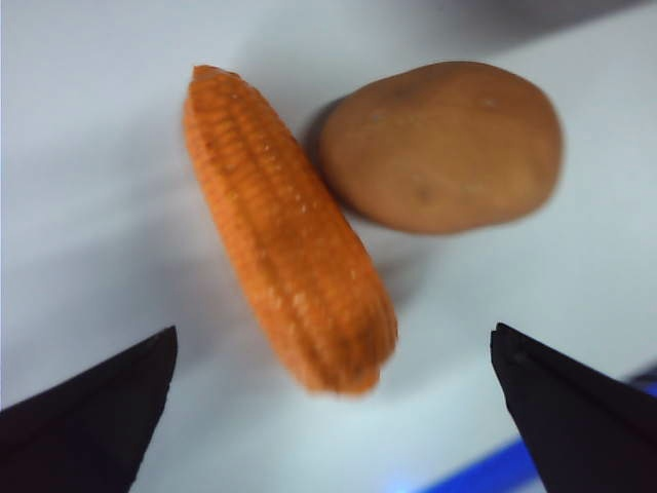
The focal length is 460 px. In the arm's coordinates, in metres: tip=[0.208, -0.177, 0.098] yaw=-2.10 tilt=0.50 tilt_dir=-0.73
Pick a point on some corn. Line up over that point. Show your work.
Corn: pixel (286, 226)
Where the gripper would land: (330, 337)
Error right in the image: about -0.014 m
Error up in the image: about 0.036 m
Image right, in the arm's axes = (cos(yaw), sin(yaw)) = (cos(-2.10), sin(-2.10)) = (-0.505, -0.863)
Image up, in the arm's axes = (-sin(yaw), cos(yaw)) = (0.863, -0.505)
Move = error right * image right + error up * image up = -0.014 * (-0.505, -0.863) + 0.036 * (0.863, -0.505) = (0.038, -0.006) m
Goal = tip + move = (0.208, -0.177) + (0.038, -0.006) = (0.246, -0.183) m
Distance to move = sqrt(0.038^2 + (-0.006)^2) = 0.038 m
Lined up already (within 0.02 m)? 0.038 >= 0.02, so no
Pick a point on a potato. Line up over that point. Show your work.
Potato: pixel (440, 144)
Where the gripper would land: (330, 337)
Error right in the image: about 0.036 m
Error up in the image: about 0.063 m
Image right, in the arm's axes = (cos(yaw), sin(yaw)) = (cos(-2.10), sin(-2.10)) = (-0.505, -0.863)
Image up, in the arm's axes = (-sin(yaw), cos(yaw)) = (0.863, -0.505)
Move = error right * image right + error up * image up = 0.036 * (-0.505, -0.863) + 0.063 * (0.863, -0.505) = (0.036, -0.063) m
Goal = tip + move = (0.208, -0.177) + (0.036, -0.063) = (0.244, -0.240) m
Distance to move = sqrt(0.036^2 + (-0.063)^2) = 0.073 m
Lined up already (within 0.02 m)? 0.073 >= 0.02, so no
